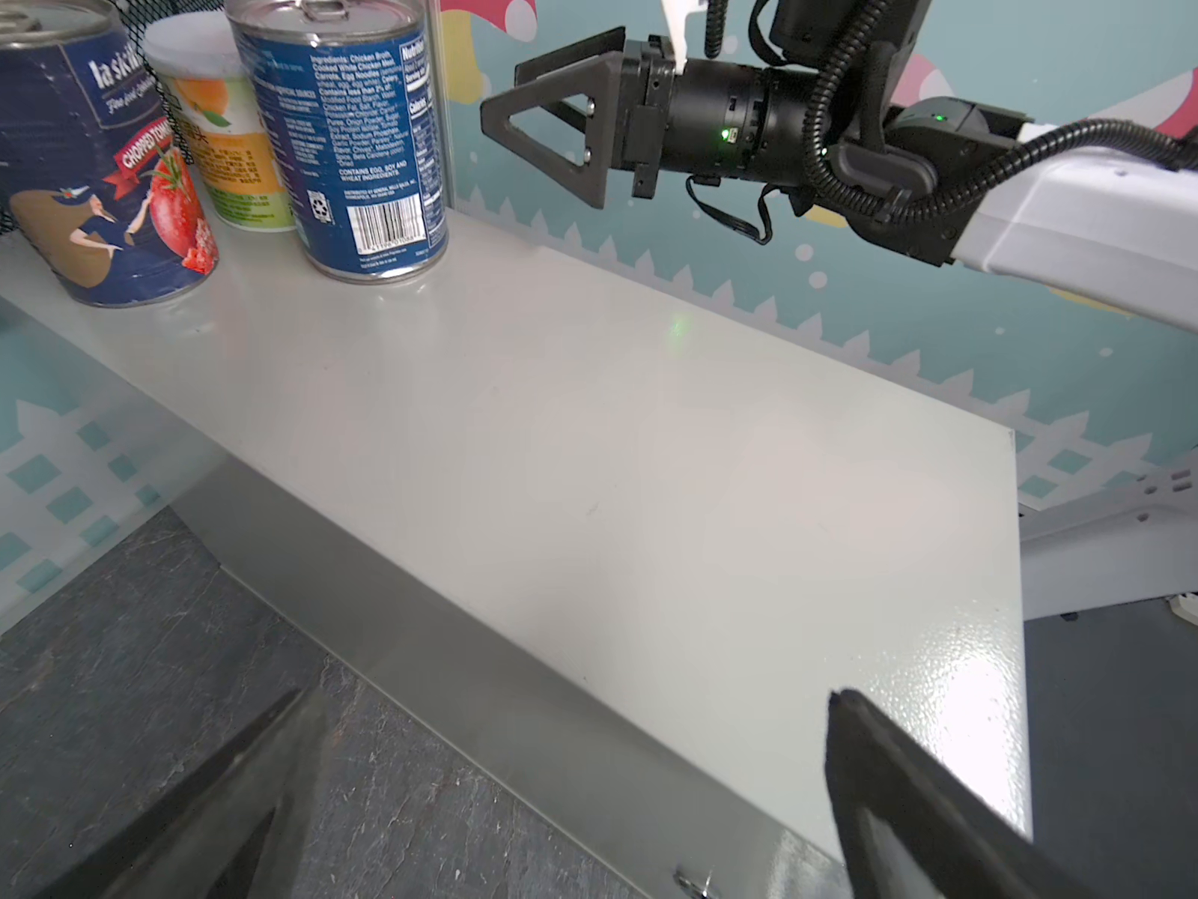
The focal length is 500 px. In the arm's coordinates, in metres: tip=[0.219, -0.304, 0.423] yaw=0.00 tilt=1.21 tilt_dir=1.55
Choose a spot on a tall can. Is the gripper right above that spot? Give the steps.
Tall can: at (335, 58)
Going straight down, the gripper lands at: (554, 794)
Gap right in the picture ≈ -0.099 m
Gap up in the picture ≈ 0.226 m
Picture right, in the arm's axes = (cos(yaw), sin(yaw)) = (cos(0.00), sin(0.00)) = (1.000, 0.000)
Picture up, in the arm's axes = (-sin(yaw), cos(yaw)) = (0.000, 1.000)
Move = gap right × picture right + gap up × picture up = -0.099 × (1.000, 0.000) + 0.226 × (0.000, 1.000) = (-0.099, 0.226) m
New position = tip + move = (0.219, -0.304) + (-0.099, 0.226) = (0.120, -0.078) m
Length of the move = √((-0.099)² + 0.226²) = 0.247 m
Lined up (within 0.02 m)? 0.247 ≥ 0.02, so no
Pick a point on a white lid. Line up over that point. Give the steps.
White lid: at (190, 48)
Going straight down, the gripper lands at: (554, 794)
Gap right in the picture ≈ -0.190 m
Gap up in the picture ≈ 0.279 m
Picture right, in the arm's axes = (cos(yaw), sin(yaw)) = (cos(0.00), sin(0.00)) = (1.000, 0.000)
Picture up, in the arm's axes = (-sin(yaw), cos(yaw)) = (0.000, 1.000)
Move = gap right × picture right + gap up × picture up = -0.190 × (1.000, 0.000) + 0.279 × (0.000, 1.000) = (-0.190, 0.279) m
New position = tip + move = (0.219, -0.304) + (-0.190, 0.279) = (0.029, -0.025) m
Length of the move = √((-0.190)² + 0.279²) = 0.338 m
Lined up before moving (within 0.02 m)? 0.338 ≥ 0.02, so no
